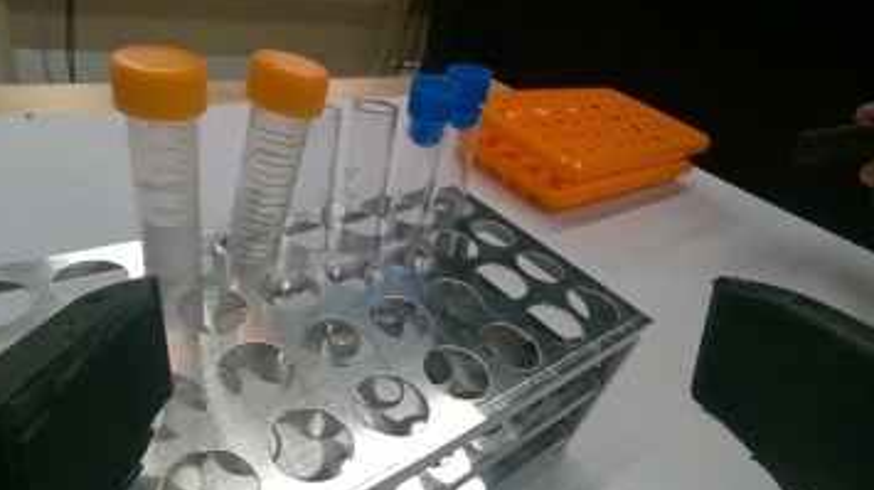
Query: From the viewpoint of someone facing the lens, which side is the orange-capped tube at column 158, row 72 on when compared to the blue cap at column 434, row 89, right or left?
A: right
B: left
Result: A
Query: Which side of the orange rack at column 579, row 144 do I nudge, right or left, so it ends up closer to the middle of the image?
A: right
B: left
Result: A
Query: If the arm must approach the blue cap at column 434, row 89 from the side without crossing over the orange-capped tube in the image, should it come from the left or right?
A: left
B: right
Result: B
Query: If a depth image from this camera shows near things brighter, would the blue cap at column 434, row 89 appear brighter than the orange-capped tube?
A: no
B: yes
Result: A
